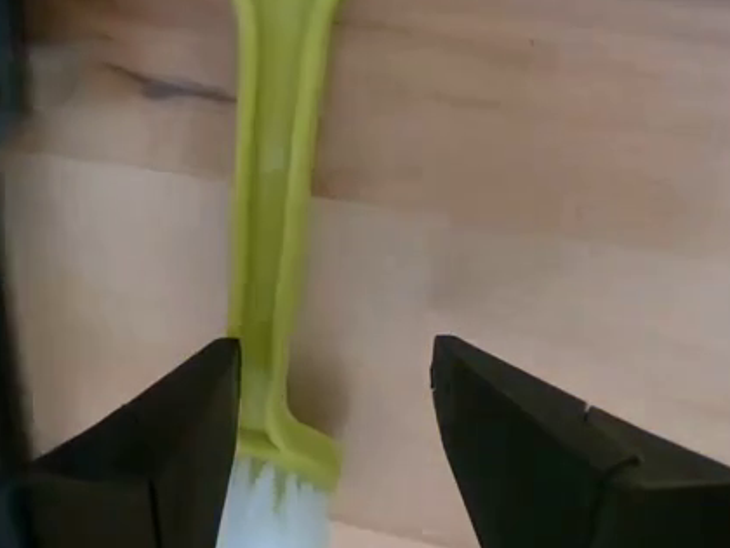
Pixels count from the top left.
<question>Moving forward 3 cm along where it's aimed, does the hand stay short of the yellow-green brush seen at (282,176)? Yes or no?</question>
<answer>no</answer>
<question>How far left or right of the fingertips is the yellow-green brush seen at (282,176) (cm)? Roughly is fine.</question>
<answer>left 1</answer>
